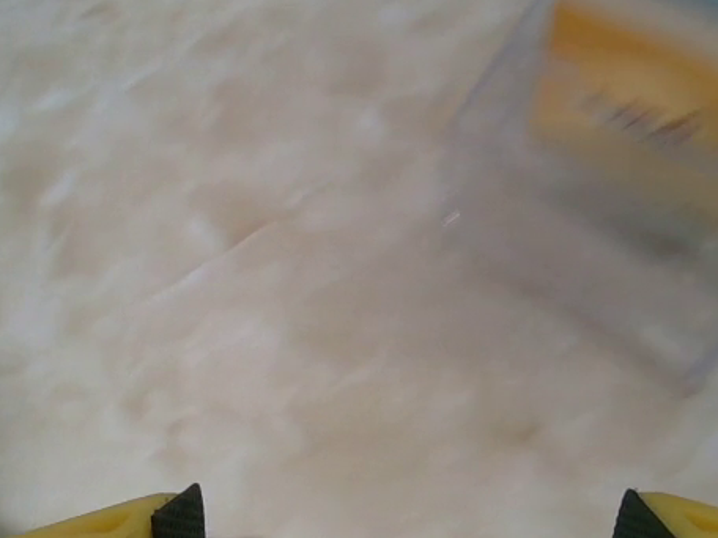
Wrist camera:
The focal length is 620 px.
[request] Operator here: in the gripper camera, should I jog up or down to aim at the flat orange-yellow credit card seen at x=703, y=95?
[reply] up
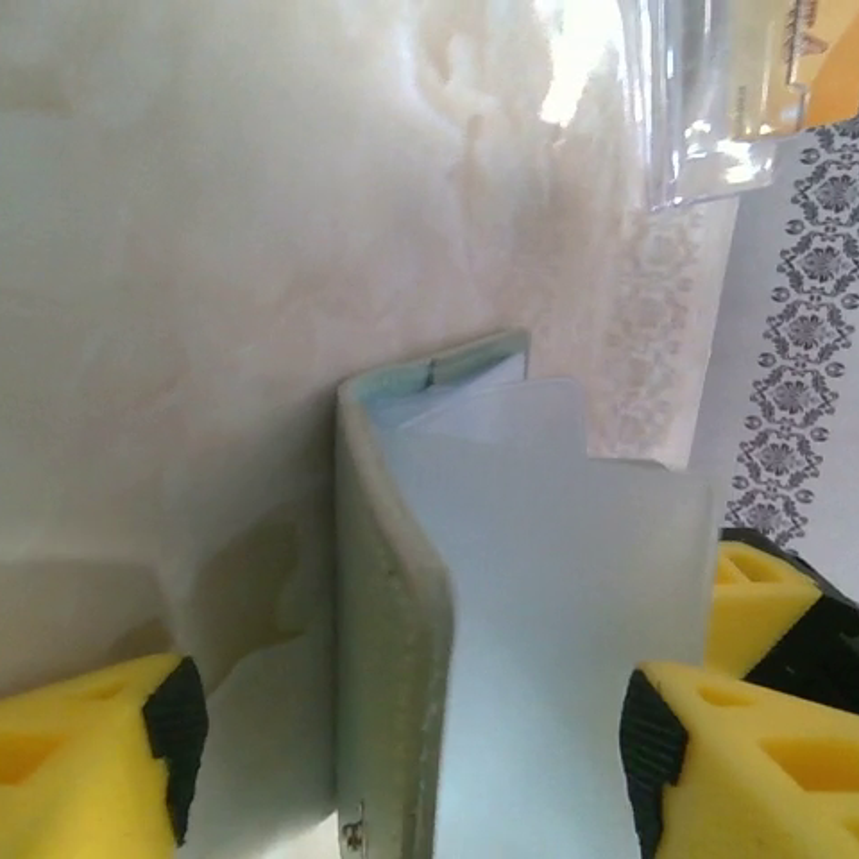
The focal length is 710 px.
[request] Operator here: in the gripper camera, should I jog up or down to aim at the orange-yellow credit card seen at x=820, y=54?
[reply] up
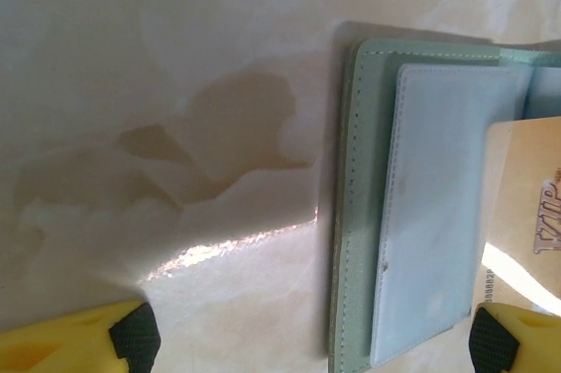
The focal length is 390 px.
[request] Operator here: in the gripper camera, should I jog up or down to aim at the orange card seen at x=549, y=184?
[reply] up
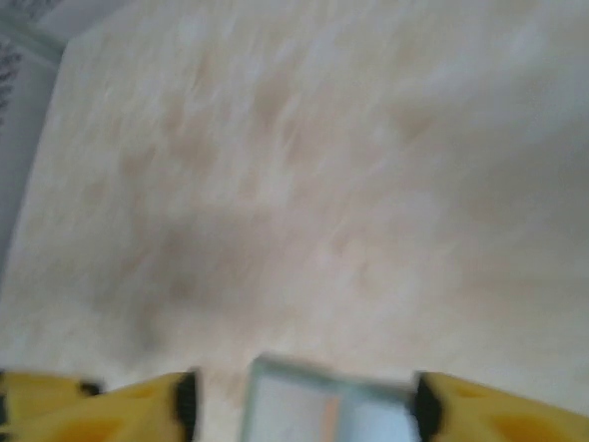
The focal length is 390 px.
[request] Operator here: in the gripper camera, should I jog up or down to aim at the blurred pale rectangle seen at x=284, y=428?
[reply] down
